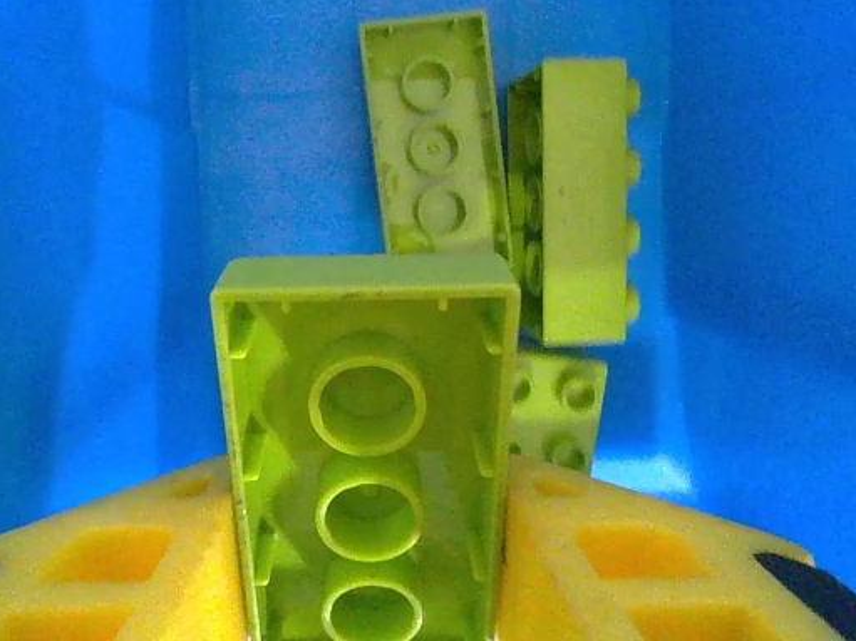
Question: Measured horizontally, which is nearer the right border of the photo: the lime green brick located at (572, 164) or the lime green lego located at (367, 365)?
Answer: The lime green brick

Question: If a portrait-mode effect kept the foreground crisp and blurred the background, which of the lime green brick located at (572, 164) or the lime green lego located at (367, 365) would end up blurrier?
Answer: The lime green brick

Question: To bring the camera into contact with one of the lime green brick located at (572, 164) or the lime green lego located at (367, 365), which needs less travel?
Answer: The lime green lego

Question: Of the lime green brick located at (572, 164) and the lime green lego located at (367, 365), how many sit further right in the photo than the lime green lego located at (367, 365): one or none?
Answer: One

